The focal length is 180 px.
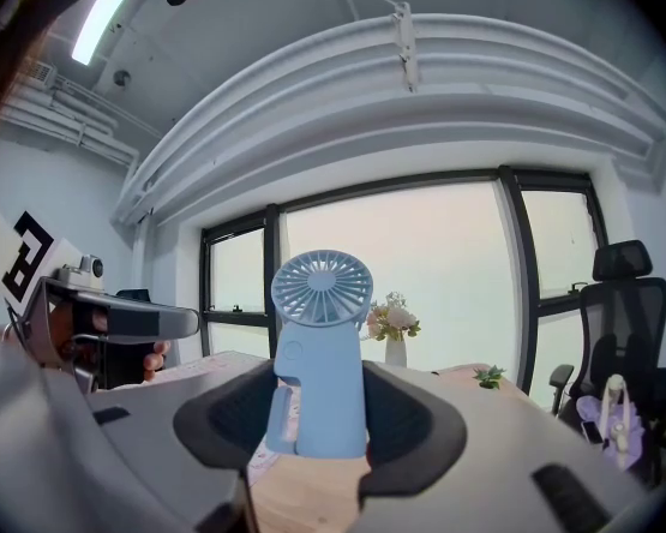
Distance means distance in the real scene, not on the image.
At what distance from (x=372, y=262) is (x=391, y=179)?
55.7 centimetres

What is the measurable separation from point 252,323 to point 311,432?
1.484 metres

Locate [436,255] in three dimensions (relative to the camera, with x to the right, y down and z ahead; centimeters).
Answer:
(62.7, -7.2, 103.2)

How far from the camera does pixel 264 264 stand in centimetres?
130.7

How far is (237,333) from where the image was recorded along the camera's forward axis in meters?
1.428

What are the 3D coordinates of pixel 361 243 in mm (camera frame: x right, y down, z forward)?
(191, -155, 1190)

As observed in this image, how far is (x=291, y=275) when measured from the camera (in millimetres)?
119

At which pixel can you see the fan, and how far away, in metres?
(322, 351), 0.090 metres

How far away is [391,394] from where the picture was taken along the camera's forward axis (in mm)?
64

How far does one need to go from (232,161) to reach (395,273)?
135.9cm

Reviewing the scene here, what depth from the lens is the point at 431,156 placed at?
87.1 centimetres

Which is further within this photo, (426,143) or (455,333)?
(455,333)

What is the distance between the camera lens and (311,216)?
4.383 ft

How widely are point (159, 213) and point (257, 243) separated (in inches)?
56.54

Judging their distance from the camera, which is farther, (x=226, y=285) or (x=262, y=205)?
(x=226, y=285)

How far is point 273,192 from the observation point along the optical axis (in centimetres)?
117.8

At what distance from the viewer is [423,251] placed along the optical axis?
1.060 metres
